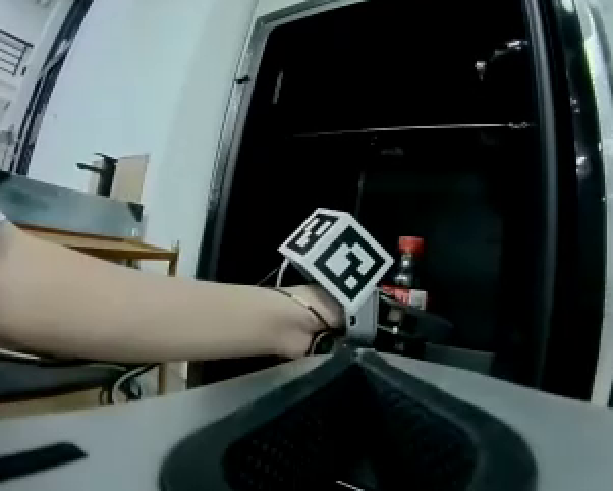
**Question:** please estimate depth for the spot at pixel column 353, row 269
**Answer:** 27.0 centimetres

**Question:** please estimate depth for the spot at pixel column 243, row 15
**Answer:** 125.5 centimetres

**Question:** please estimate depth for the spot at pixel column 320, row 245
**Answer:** 26.7 centimetres

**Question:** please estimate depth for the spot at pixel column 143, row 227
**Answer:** 106.9 centimetres

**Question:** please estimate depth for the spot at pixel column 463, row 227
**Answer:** 48.7 centimetres

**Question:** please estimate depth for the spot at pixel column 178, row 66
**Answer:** 115.5 centimetres

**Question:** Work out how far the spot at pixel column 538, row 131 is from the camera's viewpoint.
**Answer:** 15.8 centimetres

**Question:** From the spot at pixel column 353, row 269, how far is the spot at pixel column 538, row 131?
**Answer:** 18.4 centimetres

